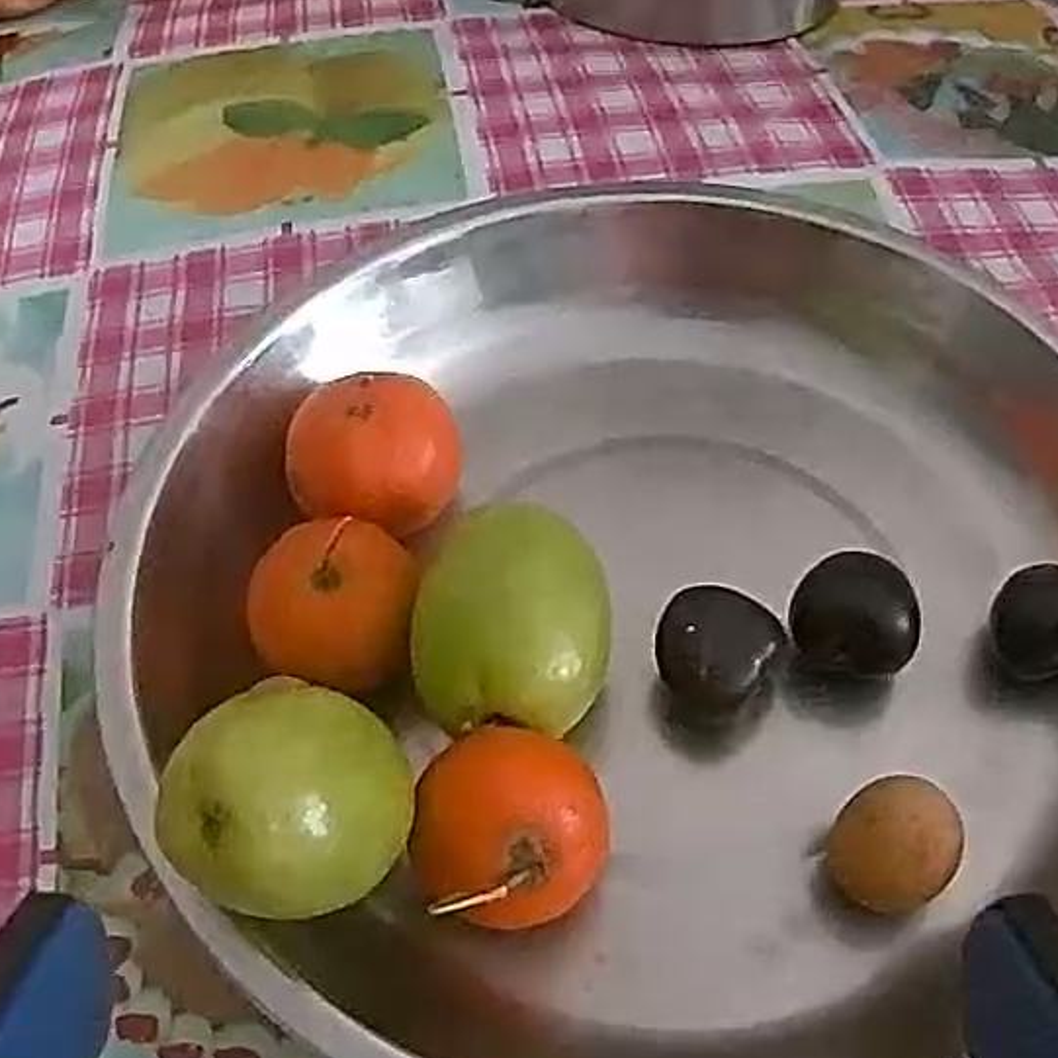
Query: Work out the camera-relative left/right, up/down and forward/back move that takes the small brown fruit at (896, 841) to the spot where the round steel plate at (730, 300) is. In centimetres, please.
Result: left by 1.6 centimeters, then up by 12.4 centimeters, then forward by 9.3 centimeters
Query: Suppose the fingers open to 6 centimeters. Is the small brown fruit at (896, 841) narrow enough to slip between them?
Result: yes
